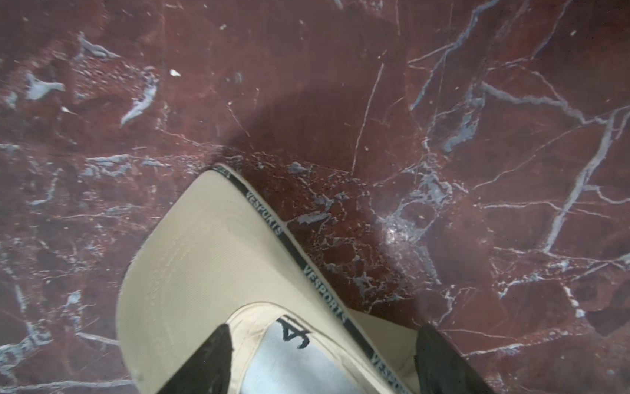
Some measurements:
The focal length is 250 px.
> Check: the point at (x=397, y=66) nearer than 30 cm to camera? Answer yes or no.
Yes.
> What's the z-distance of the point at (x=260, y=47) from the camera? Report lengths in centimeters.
Approximately 13.9 cm.
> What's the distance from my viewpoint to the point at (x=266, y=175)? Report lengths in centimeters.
It's 16.0 cm away.
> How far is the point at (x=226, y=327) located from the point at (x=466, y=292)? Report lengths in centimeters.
The distance is about 16.0 cm.
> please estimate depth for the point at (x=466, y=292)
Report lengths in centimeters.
Its depth is about 17.1 cm.
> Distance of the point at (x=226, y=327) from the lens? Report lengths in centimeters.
The point at (x=226, y=327) sits about 9.3 cm away.
